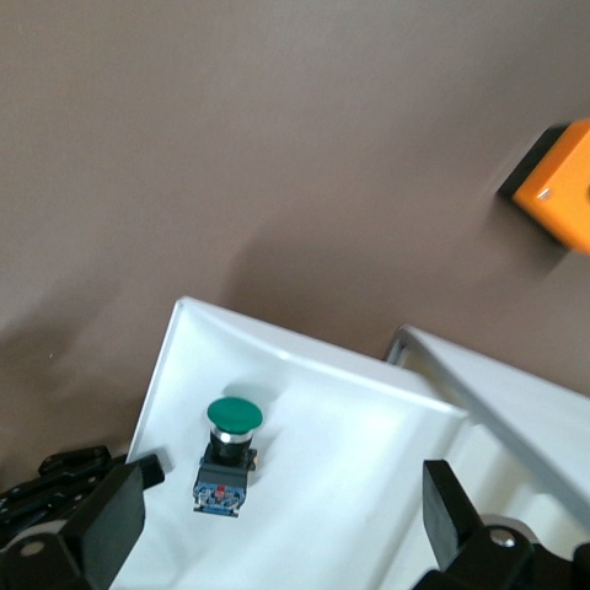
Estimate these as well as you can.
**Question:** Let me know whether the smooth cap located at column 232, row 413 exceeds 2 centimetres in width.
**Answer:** Yep

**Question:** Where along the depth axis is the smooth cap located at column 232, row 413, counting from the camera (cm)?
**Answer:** 30.9 centimetres

